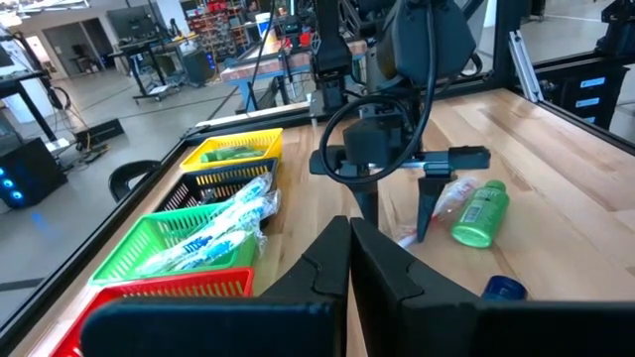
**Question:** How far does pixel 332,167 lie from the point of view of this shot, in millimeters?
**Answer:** It's about 343 millimeters away.

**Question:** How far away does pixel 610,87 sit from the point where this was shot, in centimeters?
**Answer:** It's 66.7 centimeters away.

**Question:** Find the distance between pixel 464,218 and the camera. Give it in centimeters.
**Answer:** About 32.6 centimeters from the camera.

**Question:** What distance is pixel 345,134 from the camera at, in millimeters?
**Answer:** It's about 292 millimeters away.

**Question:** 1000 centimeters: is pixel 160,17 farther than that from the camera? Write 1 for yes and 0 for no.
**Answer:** 0

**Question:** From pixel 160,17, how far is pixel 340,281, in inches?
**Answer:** It comes to 219.7 inches.

